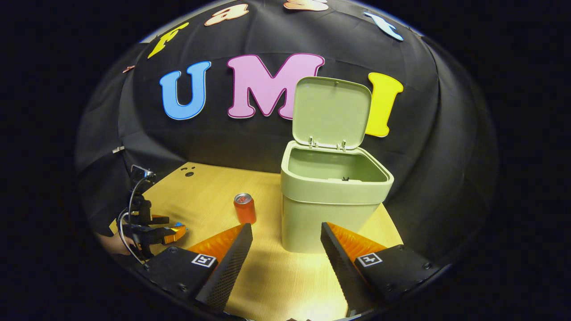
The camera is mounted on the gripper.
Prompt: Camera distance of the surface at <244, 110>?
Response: 498 mm

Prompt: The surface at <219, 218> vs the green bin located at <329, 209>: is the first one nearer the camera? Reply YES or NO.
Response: NO

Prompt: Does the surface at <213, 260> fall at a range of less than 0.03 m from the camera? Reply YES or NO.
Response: NO

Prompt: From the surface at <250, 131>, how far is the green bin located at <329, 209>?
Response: 475 mm

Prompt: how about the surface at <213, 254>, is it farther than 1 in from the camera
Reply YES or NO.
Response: YES

